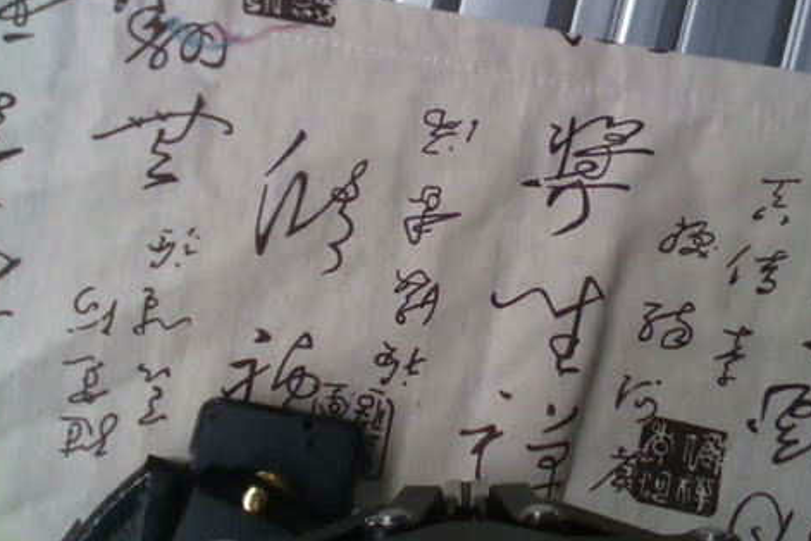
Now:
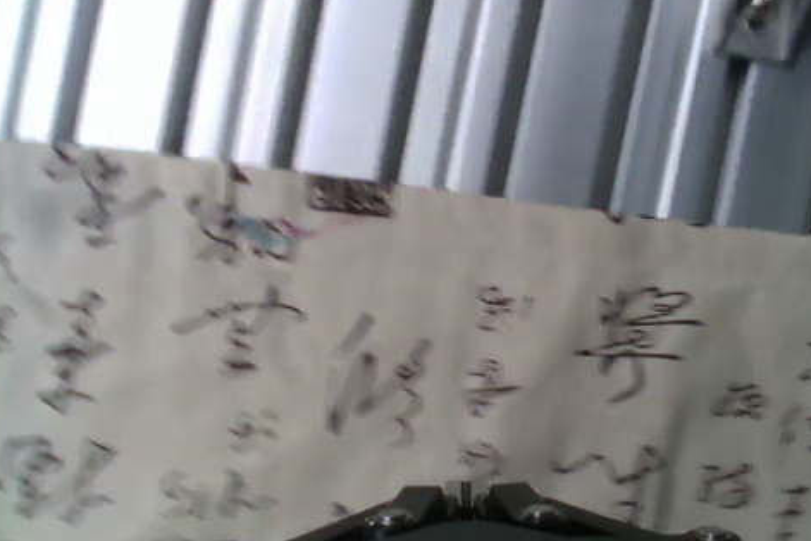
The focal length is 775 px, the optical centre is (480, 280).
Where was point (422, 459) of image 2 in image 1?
[353, 285]
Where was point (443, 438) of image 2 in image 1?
[377, 265]
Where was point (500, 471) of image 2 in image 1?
[435, 301]
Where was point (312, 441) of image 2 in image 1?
[236, 262]
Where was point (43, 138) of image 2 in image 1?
out of view
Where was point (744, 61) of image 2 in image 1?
out of view
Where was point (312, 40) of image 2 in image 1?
out of view
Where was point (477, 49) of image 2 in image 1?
out of view
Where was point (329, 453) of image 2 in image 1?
[254, 276]
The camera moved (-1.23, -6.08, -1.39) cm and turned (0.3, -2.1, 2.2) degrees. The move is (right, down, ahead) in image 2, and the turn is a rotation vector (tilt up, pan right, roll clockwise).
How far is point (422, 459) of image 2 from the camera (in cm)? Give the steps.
In image 1: (353, 285)
Lens distortion: small
With the camera's turn undone = (353, 285) rotated by (-0.3, 2.1, -2.2) degrees = (382, 293)
Parallax in y = 293 − 459 = -166 px
Pixels from centre = 293 − 280 = 13 px
Depth = (focal length × move down − pixels from centre × move ahead) / parallax = (775 × (-6.08) − 13 × (-1.39)) / (-166) = (-4712 − (-18.07)) / (-166) = -4693.93 / (-166) = 28.3 cm
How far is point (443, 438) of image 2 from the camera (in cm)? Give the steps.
In image 1: (377, 265)
Lens distortion: small
With the camera's turn undone = (377, 265) rotated by (-0.3, 2.1, -2.2) degrees = (405, 273)
Parallax in y = 273 − 438 = -165 px
Pixels from centre = 273 − 280 = -7 px
Depth = (focal length × move down − pixels from centre × move ahead) / parallax = (775 × (-6.08) − (-7) × (-1.39)) / (-165) = (-4712 − 9.73) / (-165) = -4721.73 / (-165) = 28.6 cm
